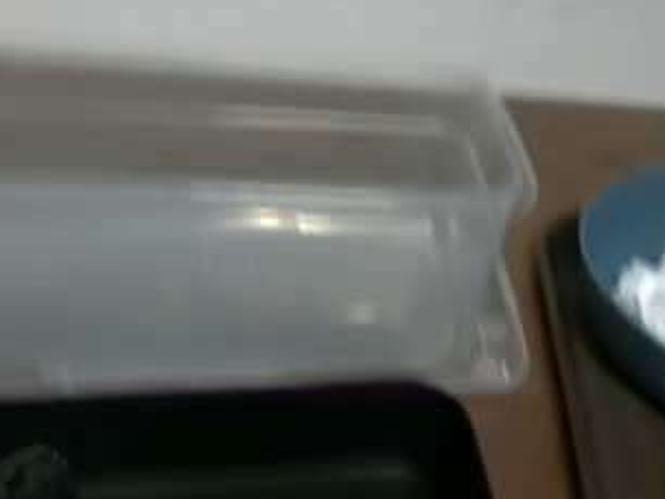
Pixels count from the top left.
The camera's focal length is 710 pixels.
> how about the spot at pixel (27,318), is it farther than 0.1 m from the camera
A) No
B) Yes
B
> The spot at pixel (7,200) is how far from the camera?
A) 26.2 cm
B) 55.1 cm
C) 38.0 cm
A
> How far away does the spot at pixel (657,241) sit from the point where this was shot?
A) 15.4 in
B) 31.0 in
A
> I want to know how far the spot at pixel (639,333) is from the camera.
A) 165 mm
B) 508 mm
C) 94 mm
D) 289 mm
D
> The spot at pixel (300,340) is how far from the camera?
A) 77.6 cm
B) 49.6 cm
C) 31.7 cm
C
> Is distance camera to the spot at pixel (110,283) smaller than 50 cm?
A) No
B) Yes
B
